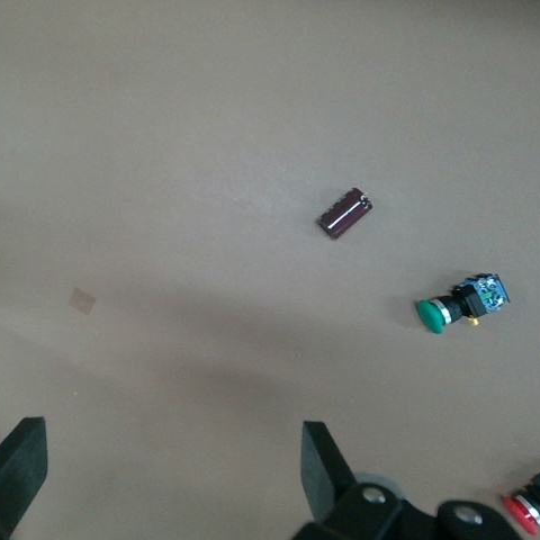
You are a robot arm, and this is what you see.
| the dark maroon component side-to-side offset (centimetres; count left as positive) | -16 |
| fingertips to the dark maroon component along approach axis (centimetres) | 30 |
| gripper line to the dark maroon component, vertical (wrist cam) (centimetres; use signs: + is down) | -9 |
